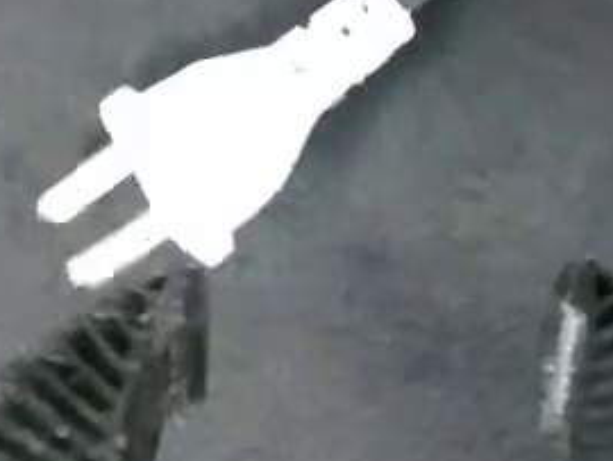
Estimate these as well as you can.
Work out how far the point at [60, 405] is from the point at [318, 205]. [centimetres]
It's about 4.7 cm.
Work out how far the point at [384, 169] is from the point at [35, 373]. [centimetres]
It's about 5.2 cm.
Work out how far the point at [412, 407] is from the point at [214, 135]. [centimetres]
It's about 5.0 cm.
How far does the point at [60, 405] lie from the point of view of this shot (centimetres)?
That's 10.2 cm.
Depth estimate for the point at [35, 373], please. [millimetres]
It's roughly 104 mm from the lens.
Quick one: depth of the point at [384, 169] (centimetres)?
Close to 13.3 cm.
